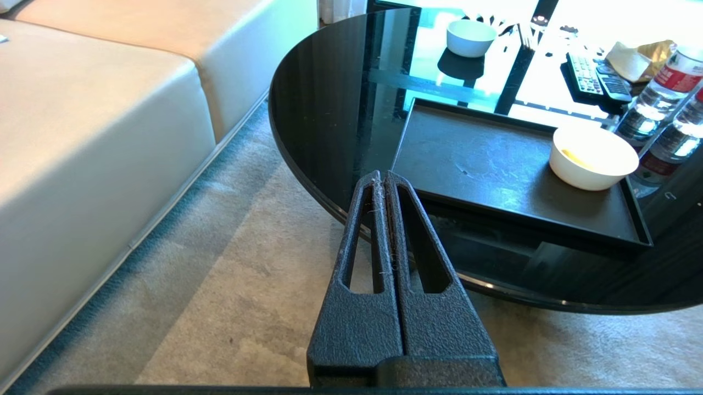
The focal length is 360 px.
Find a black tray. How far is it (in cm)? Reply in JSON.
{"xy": [472, 155], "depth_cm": 59.0}
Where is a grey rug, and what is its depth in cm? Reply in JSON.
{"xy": [199, 317], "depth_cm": 83.5}
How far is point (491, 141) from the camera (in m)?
0.616
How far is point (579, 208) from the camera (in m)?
0.521
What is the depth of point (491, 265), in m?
0.451
